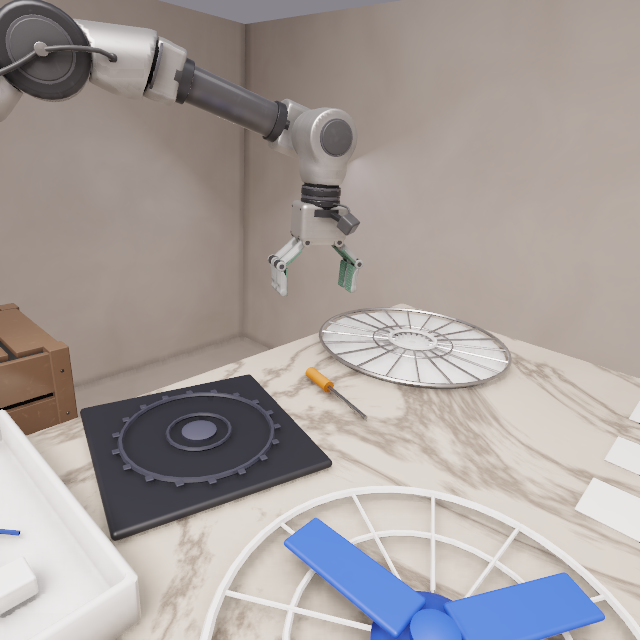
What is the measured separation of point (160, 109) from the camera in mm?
2196

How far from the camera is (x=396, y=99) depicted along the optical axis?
1.914 m

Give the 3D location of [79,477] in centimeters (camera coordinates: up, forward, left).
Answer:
(-20.4, 61.6, 31.2)

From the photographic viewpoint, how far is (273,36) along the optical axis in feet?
7.475

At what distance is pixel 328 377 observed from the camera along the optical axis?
0.920 metres

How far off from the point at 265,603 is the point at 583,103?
1.652 m

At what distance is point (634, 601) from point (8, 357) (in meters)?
0.862

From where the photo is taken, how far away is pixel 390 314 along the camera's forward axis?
4.125ft

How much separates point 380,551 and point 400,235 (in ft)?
5.428

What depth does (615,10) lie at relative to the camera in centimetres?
138.1

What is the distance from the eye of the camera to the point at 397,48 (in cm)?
186.3

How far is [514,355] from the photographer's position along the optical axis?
3.537 feet

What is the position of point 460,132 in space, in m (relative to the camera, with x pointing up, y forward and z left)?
(0.697, 1.768, -0.523)

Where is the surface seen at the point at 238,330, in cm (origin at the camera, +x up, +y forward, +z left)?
(-6.5, 295.3, 50.6)

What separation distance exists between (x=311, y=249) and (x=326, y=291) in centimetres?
22.7

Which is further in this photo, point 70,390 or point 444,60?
point 444,60

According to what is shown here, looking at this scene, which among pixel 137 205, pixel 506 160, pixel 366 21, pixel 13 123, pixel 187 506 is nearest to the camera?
pixel 187 506

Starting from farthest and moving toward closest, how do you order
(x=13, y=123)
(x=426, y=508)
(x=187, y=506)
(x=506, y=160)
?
1. (x=13, y=123)
2. (x=506, y=160)
3. (x=426, y=508)
4. (x=187, y=506)

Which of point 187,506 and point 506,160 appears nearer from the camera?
point 187,506

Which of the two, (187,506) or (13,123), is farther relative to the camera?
(13,123)

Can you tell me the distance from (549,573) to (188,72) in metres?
0.769

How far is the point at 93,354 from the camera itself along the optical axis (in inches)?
90.54

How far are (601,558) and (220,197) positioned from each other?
94.28 inches
